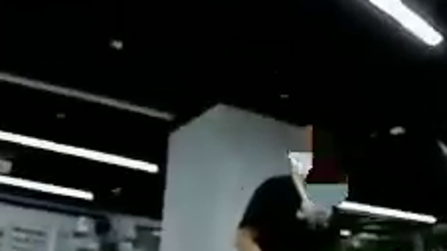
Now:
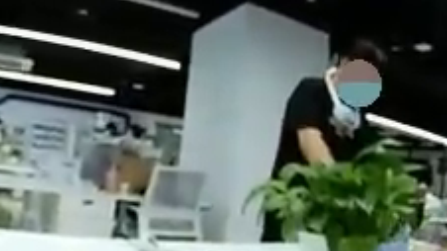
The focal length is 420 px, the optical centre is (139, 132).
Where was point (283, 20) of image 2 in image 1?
[257, 119]
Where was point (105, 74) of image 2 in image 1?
[83, 177]
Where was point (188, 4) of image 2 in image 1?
[164, 107]
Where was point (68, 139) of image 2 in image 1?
[48, 242]
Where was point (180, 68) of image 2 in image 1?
[158, 170]
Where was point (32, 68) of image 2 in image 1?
[11, 170]
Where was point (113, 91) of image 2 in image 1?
[91, 195]
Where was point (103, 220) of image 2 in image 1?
out of view
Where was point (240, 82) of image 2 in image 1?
[217, 182]
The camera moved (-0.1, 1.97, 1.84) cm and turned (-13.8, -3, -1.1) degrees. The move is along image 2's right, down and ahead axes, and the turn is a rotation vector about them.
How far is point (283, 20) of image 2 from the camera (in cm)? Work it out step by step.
Match in image 1: (257, 119)
Lens distortion: too large to triangulate
Depth by eye ~ 348.9 cm
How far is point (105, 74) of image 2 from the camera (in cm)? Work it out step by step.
Match in image 1: (83, 177)
Lens distortion: small
Without the rotation = (83, 177) rotated by (13.8, 3, 1.1) degrees = (105, 74)
Shift in x = 105 - 105 = 0 px, too small to triangulate
Depth by eye ~ 513.6 cm
